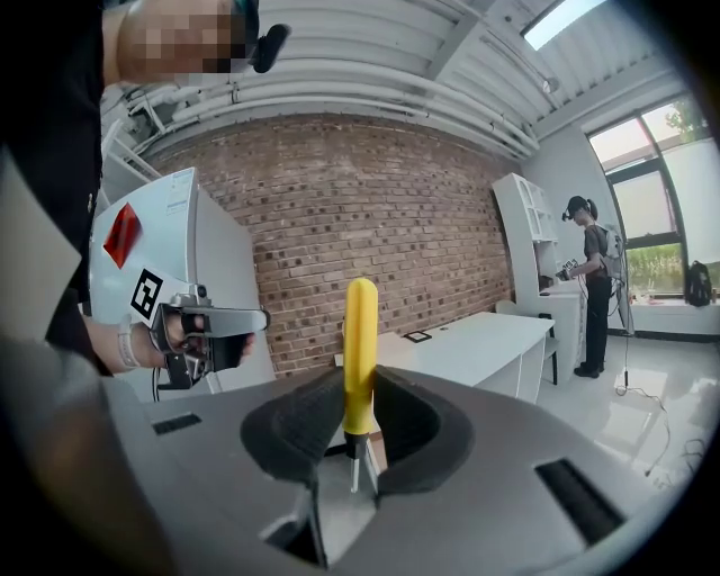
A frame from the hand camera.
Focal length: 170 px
Query: camera to the spot at <271, 275> distance pls
Use metres.
Result: 0.926 m.
Query: Can you tell how far the spot at <309, 170> is from the camera (metres)?
Result: 0.995 m.
Query: Can you tell how much farther the camera is from the spot at <243, 317> than from the yellow-handled screwdriver seen at <360, 349> (metres)?
Result: 0.068 m.
Query: Depth to the spot at <342, 294>, please. Use metres.
Result: 1.020 m.
Query: How far away from the viewer does the spot at <498, 208> sit (metres)?
Result: 1.434 m.
Query: What's the depth to the spot at <377, 178> (metres)?
Result: 1.107 m.
Query: Calculate the distance from the spot at <243, 317> to the spot at <377, 178>. Use metres.
Result: 1.261 m.
